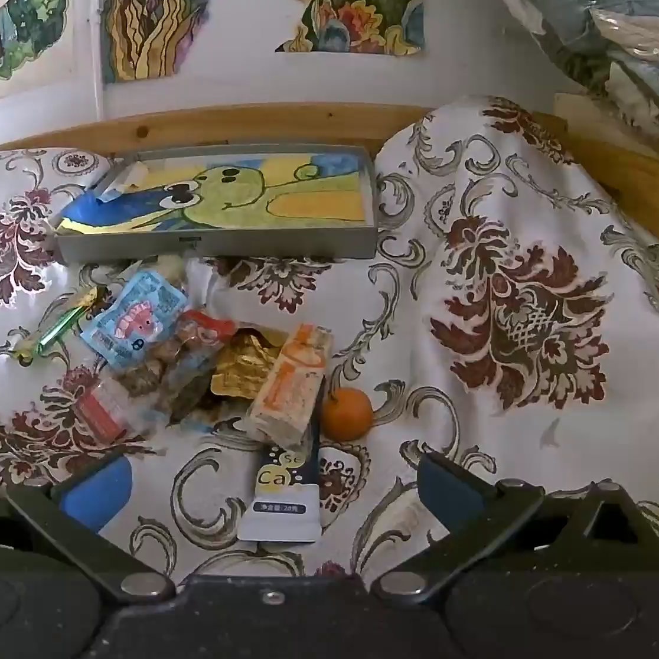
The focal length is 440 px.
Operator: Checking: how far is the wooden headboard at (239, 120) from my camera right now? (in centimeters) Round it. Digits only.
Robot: 59
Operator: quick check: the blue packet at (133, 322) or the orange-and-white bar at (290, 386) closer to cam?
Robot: orange-and-white bar
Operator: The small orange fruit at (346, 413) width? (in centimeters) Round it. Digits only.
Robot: 3
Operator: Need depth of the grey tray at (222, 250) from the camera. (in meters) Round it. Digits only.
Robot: 0.43
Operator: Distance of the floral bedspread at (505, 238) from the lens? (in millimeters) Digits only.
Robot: 317
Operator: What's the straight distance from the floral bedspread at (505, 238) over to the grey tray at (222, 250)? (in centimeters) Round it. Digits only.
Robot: 26
